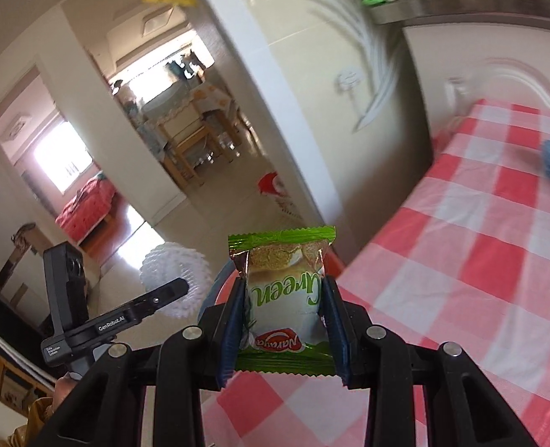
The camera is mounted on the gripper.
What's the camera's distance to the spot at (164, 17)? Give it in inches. The depth is 126 in.
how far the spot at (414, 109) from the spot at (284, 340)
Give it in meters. Approximately 0.68 m.
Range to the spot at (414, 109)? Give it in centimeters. Its depth is about 56 cm.
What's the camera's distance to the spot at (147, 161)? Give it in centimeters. It's roughly 201 cm from the lens.
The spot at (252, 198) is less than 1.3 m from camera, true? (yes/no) no
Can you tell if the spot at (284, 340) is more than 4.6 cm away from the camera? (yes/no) yes
